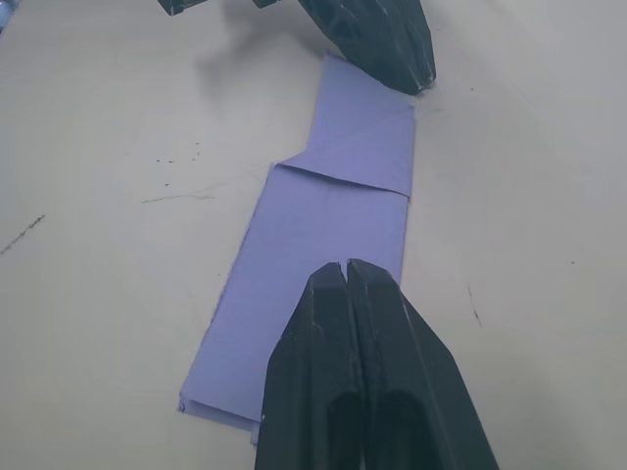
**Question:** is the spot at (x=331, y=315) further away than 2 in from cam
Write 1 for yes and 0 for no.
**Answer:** 1

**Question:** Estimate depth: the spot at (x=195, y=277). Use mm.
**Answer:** 111 mm or so.

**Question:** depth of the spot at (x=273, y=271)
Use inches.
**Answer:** Somewhere near 4.3 in.

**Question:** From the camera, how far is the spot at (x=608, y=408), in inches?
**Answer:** Depth: 3.7 in.

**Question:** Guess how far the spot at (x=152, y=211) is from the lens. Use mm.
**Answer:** Roughly 125 mm.

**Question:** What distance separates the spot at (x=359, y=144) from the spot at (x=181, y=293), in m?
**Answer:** About 0.075 m.

